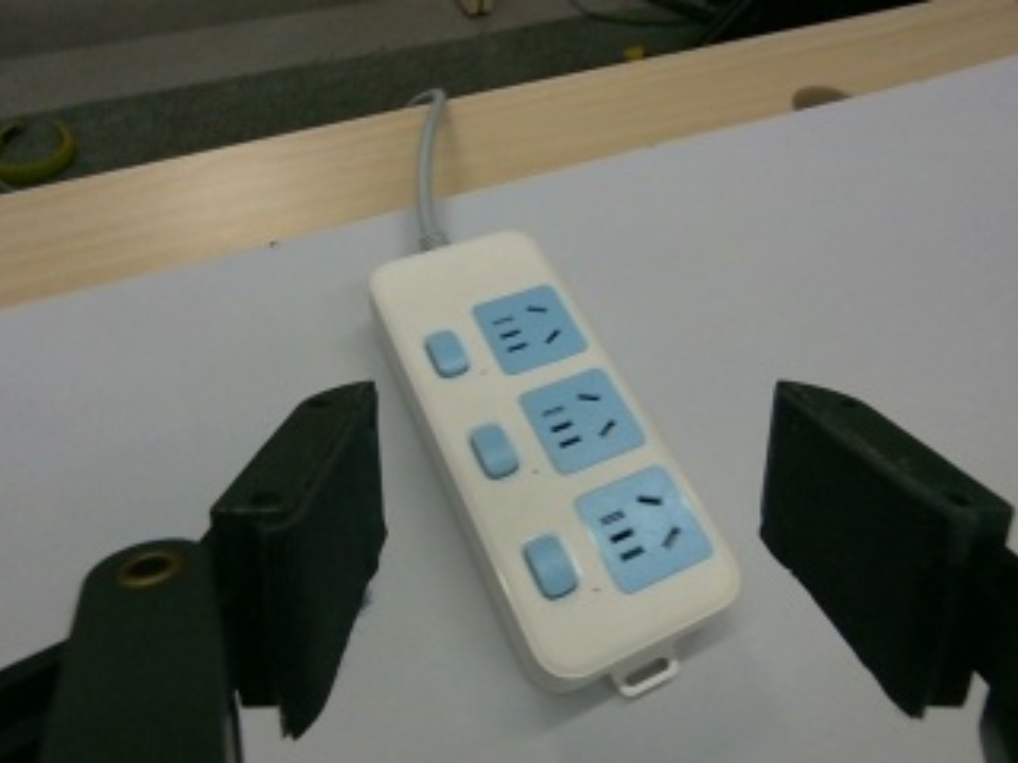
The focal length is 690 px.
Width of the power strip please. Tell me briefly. The breadth of the power strip is about 7.3 centimetres.
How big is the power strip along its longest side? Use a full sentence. The longest side of the power strip is approximately 17.4 centimetres.
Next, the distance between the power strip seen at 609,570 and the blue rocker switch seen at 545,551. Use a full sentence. The actual distance between the power strip seen at 609,570 and the blue rocker switch seen at 545,551 is close to 2.0 centimetres.
